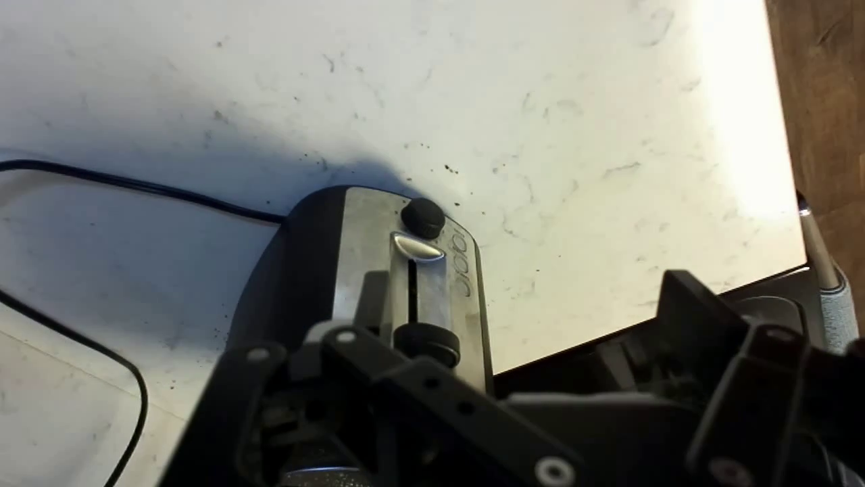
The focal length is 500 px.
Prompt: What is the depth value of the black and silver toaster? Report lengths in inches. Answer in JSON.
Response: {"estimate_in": 11.1}

